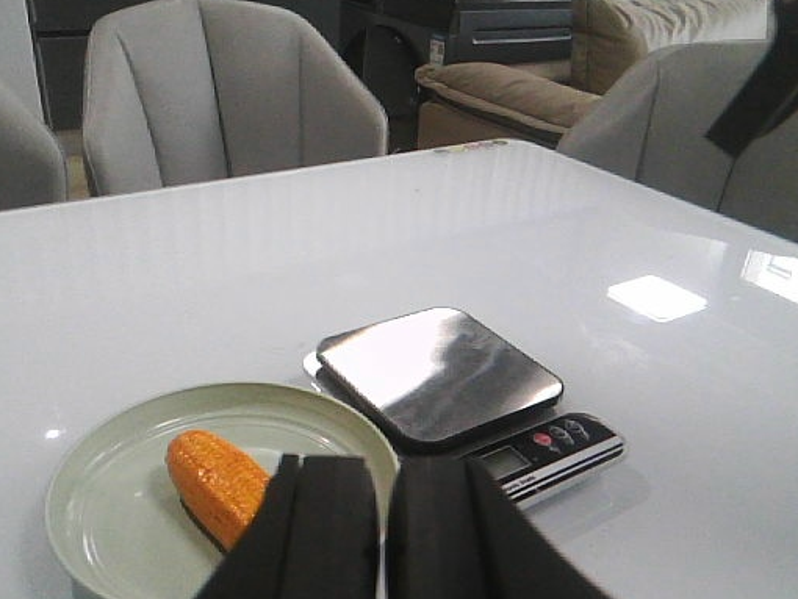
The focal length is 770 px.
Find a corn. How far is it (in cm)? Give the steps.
Position in the image: (216, 477)
Endpoints: (186, 509), (243, 452)
Size in pixels = √((243 − 186)² + (509 − 452)²) = 81 px
True size ≈ 4.3 cm
Depth = focal length × true size / size in pixels = 770 × 4.3 / 81 = 40.9 cm
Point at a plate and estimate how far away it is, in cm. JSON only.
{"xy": [119, 529], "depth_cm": 43.0}
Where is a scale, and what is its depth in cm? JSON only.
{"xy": [435, 374], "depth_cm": 53.6}
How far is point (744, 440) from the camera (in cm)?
55.6
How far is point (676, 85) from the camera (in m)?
1.137
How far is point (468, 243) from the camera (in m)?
0.838
